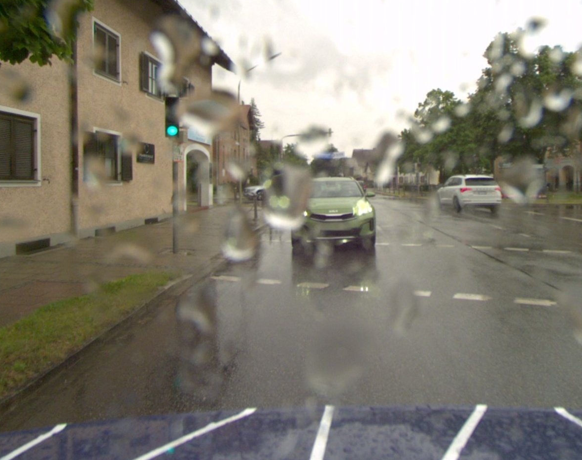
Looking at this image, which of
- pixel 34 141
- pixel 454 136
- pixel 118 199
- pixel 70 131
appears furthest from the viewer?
pixel 454 136

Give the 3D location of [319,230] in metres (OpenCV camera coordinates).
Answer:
(0.60, -0.02, 8.90)

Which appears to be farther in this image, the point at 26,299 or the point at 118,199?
the point at 118,199

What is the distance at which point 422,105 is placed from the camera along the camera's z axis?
64.0m

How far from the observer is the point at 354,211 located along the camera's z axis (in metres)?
9.28

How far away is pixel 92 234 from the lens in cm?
1129

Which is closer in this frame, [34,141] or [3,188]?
[3,188]

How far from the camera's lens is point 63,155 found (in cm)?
1001

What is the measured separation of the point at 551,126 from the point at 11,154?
33490 mm

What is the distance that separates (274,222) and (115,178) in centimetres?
559

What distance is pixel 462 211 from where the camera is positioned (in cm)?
1722

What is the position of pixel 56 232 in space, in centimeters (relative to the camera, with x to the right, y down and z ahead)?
(-487, 0, 998)

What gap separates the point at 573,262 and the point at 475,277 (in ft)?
7.90

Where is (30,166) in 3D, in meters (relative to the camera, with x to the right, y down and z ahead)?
(-5.01, -1.27, 9.16)

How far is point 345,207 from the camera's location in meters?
9.30

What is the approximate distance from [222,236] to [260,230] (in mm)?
1677

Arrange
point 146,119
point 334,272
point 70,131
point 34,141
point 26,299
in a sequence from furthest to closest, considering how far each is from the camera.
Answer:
point 146,119
point 70,131
point 34,141
point 334,272
point 26,299

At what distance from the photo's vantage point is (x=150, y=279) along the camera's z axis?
25.1ft

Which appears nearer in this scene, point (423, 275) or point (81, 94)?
point (423, 275)

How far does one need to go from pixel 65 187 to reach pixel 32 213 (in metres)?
1.11

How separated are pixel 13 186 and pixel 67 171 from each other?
1535 millimetres

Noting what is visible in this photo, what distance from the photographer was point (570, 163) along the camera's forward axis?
4200 centimetres

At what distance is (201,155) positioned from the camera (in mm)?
19480
